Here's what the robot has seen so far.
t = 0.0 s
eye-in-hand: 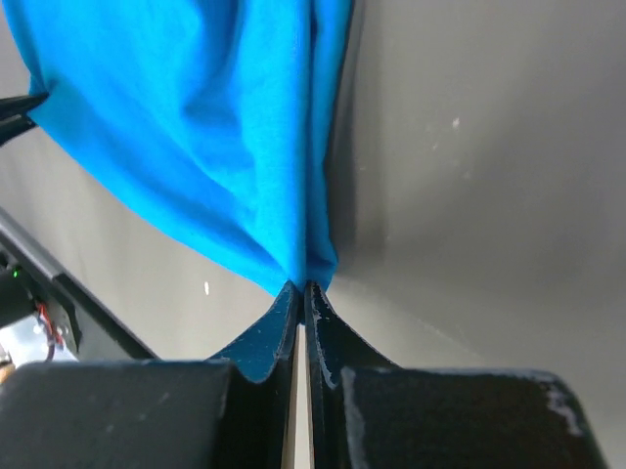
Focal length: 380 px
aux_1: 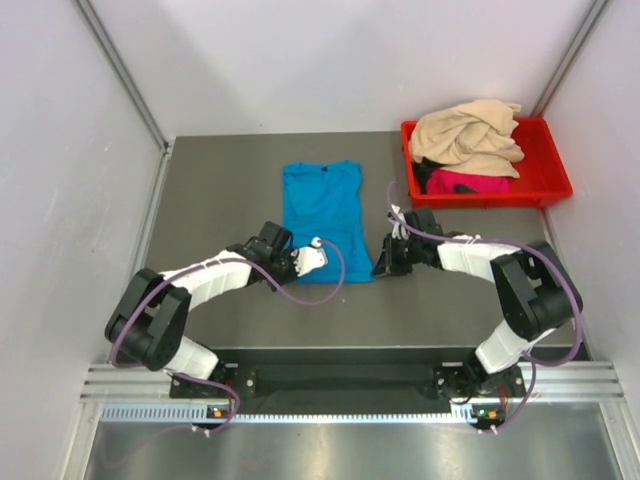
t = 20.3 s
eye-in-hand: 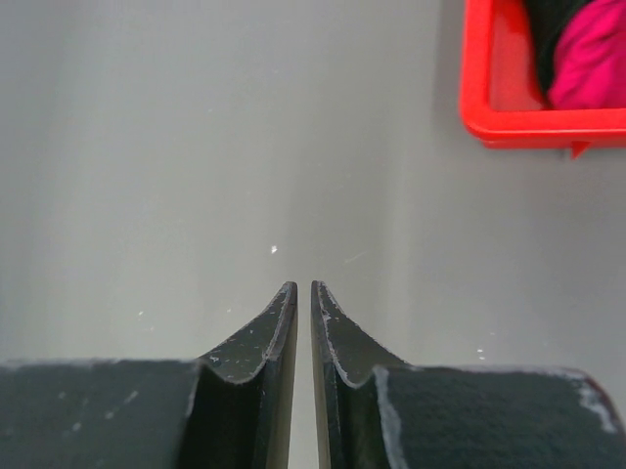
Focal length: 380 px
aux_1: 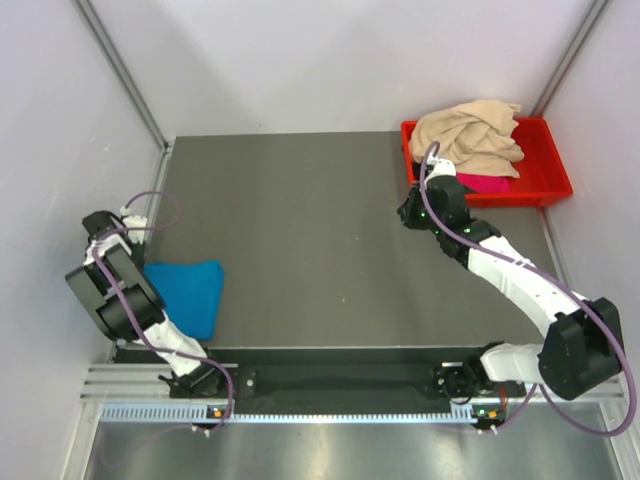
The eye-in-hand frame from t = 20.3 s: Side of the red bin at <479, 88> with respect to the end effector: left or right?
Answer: right
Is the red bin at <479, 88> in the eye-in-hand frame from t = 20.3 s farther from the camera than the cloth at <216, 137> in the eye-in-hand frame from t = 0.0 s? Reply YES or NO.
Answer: YES
